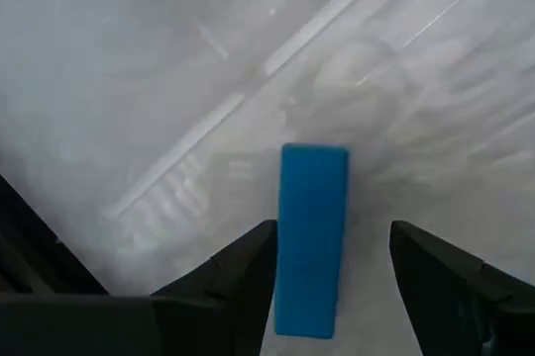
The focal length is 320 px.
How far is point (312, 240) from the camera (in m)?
0.113
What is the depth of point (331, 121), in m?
0.126
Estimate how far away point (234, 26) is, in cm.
12.2
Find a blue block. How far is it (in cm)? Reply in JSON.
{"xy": [313, 189], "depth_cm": 11.0}
